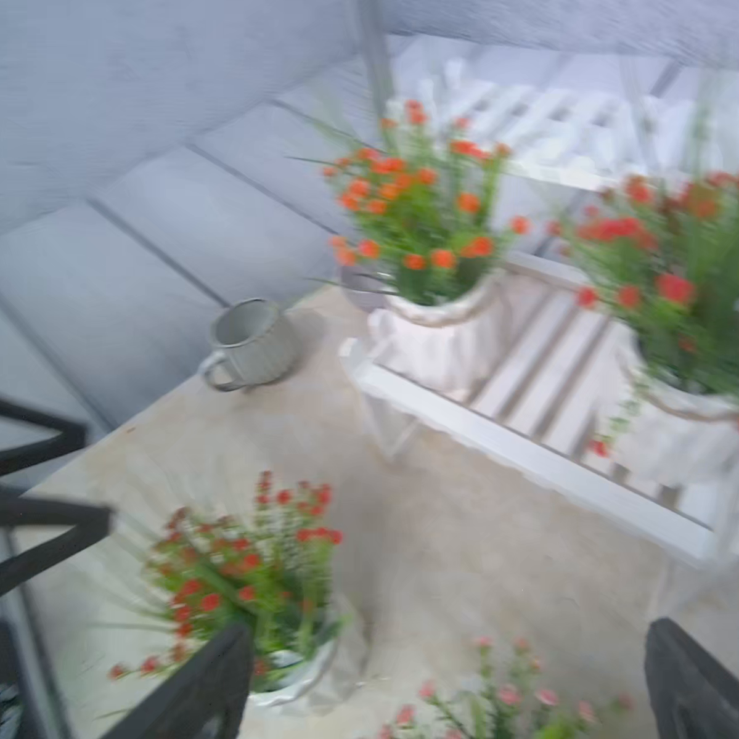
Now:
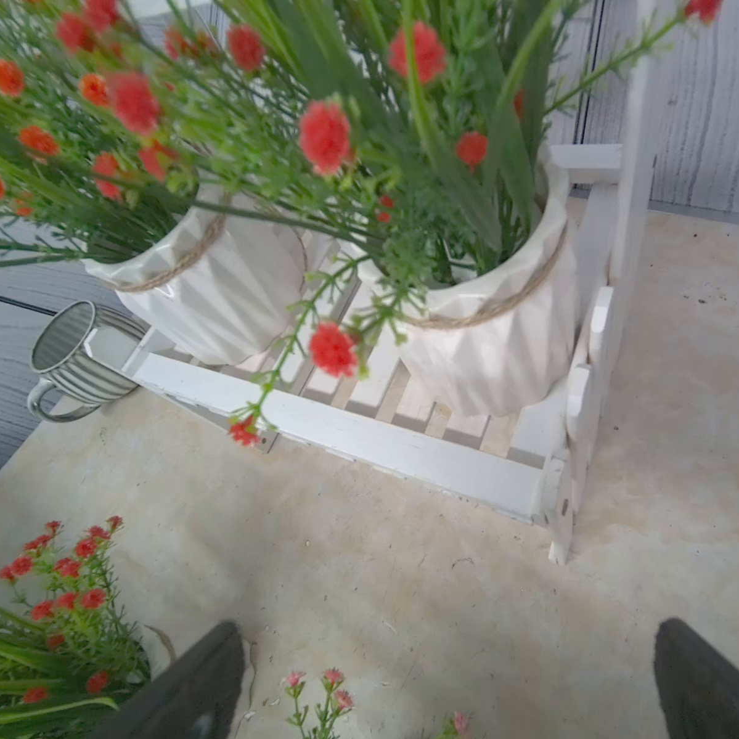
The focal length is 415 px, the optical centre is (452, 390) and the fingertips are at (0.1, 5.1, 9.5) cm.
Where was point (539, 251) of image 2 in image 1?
out of view
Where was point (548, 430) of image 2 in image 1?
[706, 506]
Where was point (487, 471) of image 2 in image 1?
[666, 521]
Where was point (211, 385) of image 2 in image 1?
[429, 402]
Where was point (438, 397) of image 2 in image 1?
[625, 461]
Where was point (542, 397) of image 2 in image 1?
[704, 480]
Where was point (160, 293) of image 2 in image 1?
[442, 332]
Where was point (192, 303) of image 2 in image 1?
[453, 344]
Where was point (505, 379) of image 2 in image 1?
[697, 462]
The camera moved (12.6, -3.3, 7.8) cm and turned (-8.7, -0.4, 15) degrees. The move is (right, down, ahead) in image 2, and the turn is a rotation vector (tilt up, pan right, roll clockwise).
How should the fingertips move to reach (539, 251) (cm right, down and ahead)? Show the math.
Match in image 1: out of view, so can't triangulate
Estimated depth ≈ 13.4 cm
Right of the camera ≈ 2.8 cm
Down from the camera ≈ -4.2 cm
From the fingertips = (right, down, depth) - fingertips = (2.8, -4.2, 13.4) - (0.1, 5.1, 9.5) = (2.7, -9.3, 3.9) cm
Between the fingers? no
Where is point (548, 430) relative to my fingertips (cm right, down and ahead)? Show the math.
Match in image 1: (706, 506)
Lens distortion: small
With the camera's turn undone = (706, 506) rotated by (8.7, 0.4, -15) degrees = (718, 373)
Shift in x = 718 - 548 = 170 px
Pixels from centre = 718 - 452 = 266 px
Depth = (focal length × move right - pixels from centre × move ahead) / shift = (415 × 12.6 - 266 × 7.8) / 170 = (5229 - 2074.8) / 170 = 3154.2 / 170 = 18.6 cm
Right of the camera = (x - centre x) × depth / focal length = (548 - 452) × 18.6 / 415 = 4.3 cm
Down from the camera = (y - centre y) × depth / focal length = (430 - 390) × 18.6 / 415 = 1.8 cm
From the fingertips = (right, down, depth) - fingertips = (4.3, 1.8, 18.6) - (0.1, 5.1, 9.5) = (4.2, -3.3, 9.1) cm
Between the fingers? no
